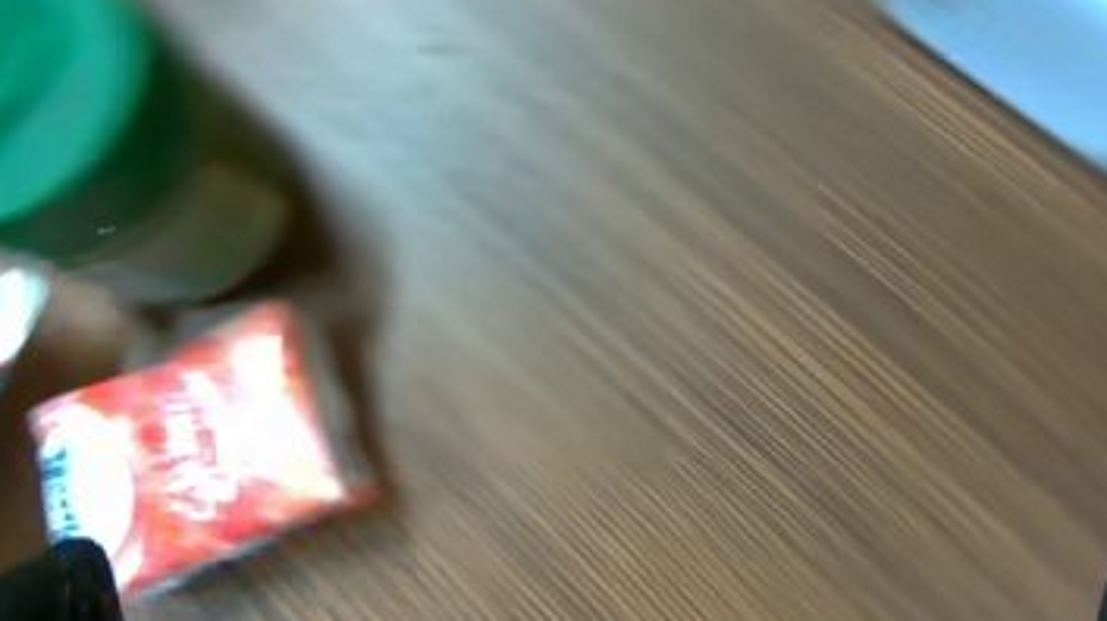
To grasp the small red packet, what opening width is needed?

Approximately 0.052 metres.

